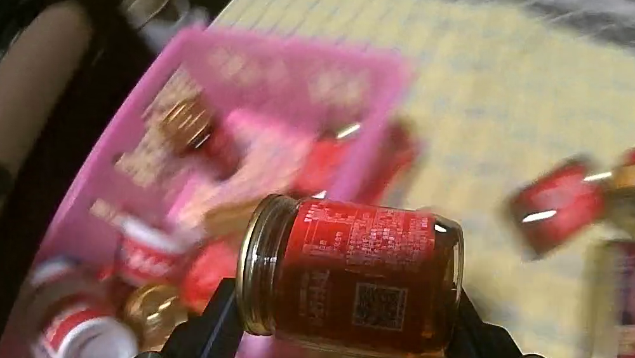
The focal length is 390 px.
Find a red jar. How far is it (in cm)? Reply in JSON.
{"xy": [358, 279], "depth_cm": 9.6}
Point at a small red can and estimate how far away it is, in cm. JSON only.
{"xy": [563, 201], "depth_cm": 21.8}
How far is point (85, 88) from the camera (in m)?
0.67
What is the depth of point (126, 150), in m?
0.26
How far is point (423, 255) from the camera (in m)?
0.10
